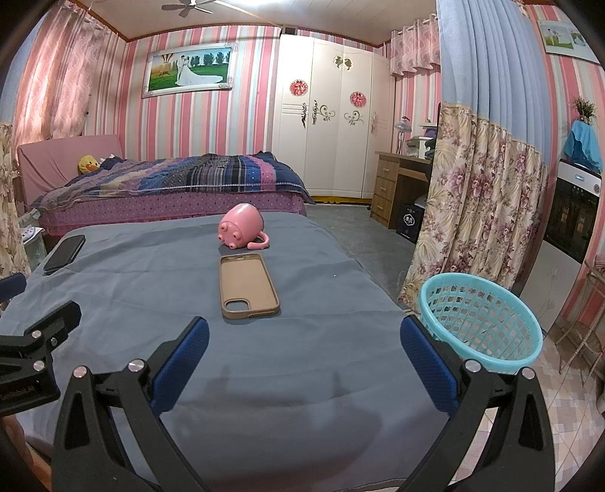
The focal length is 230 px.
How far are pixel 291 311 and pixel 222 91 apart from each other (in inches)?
129.36

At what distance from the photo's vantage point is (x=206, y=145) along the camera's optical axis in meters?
2.768

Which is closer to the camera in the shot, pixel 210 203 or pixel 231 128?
pixel 210 203

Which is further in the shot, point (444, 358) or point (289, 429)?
point (289, 429)

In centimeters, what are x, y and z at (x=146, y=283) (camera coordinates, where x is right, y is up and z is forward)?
(-24.6, -5.5, 30.2)

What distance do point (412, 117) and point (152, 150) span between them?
346.7cm

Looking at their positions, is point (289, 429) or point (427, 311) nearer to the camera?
point (289, 429)

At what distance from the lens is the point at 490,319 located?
348mm

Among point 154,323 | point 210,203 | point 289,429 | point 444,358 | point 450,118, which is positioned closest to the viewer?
point 444,358

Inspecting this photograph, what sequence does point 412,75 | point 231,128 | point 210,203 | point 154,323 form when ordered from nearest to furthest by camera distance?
point 154,323
point 210,203
point 412,75
point 231,128

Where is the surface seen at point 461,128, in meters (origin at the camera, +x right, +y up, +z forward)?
(0.584, 0.443, 0.629)

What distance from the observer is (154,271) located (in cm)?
33.6

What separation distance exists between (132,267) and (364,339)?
392 millimetres

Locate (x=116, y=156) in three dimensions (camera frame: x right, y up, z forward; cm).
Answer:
(-237.5, 116.7, 207.3)

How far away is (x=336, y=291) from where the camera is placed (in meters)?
0.334

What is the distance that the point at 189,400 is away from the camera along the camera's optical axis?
0.521 feet

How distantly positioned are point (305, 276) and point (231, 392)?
21.7 centimetres

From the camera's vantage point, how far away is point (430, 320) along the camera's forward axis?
0.267 m

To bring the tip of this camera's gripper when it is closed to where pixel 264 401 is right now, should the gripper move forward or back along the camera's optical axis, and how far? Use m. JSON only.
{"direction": "forward", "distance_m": 0.045}

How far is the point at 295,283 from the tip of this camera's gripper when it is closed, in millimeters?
217

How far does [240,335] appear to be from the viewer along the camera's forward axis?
0.244 meters

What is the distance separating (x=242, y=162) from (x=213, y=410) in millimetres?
1656

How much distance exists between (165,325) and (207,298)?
0.074 metres

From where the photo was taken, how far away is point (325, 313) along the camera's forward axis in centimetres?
29.1

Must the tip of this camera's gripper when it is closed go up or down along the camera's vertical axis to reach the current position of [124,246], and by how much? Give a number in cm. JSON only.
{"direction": "up", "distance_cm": 4.1}

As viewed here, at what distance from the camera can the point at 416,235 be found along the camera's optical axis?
1.869 m

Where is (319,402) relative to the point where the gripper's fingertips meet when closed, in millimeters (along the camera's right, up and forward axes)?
(14, -103, 49)
